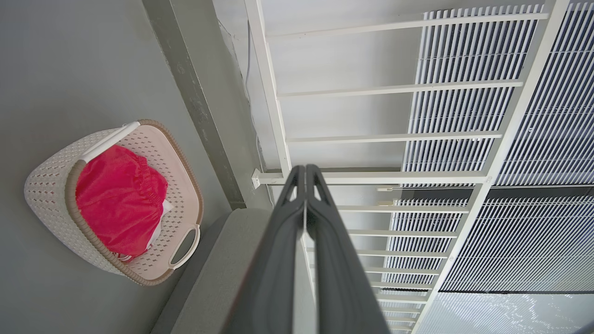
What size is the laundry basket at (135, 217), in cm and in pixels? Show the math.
Actual size ≈ 29.0 cm
Opposite edges: (77, 140), (174, 269)
Apparent size = √((174 - 77)² + (269 - 140)²) = 161 px
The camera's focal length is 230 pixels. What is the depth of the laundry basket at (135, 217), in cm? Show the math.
Distance = focal length × actual size / apparent size = 230 × 29.0 / 161 = 41.4 cm
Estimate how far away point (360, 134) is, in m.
1.09
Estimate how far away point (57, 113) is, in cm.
37.3
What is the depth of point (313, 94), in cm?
78.0
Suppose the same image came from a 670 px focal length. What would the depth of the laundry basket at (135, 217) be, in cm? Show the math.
Distance = focal length × actual size / apparent size = 670 × 29.0 / 161 = 120.7 cm
